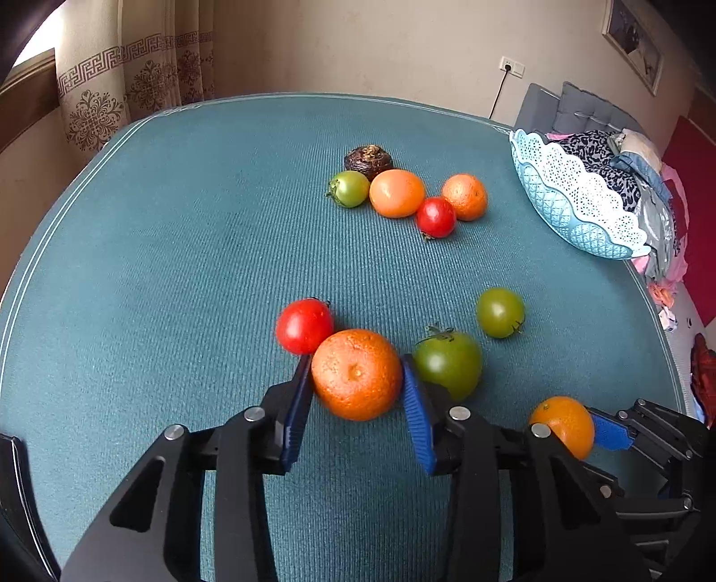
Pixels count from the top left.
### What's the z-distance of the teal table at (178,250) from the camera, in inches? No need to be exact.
I'd say 6in.

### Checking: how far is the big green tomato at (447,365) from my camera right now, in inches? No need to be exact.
Its depth is about 4in.

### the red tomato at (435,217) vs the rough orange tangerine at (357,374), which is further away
Farther: the red tomato

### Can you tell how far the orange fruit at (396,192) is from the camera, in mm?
Estimated at 181mm.

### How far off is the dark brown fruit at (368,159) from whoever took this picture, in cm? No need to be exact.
Maybe 21cm.

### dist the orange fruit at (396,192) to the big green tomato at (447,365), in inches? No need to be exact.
Somewhere around 5in.

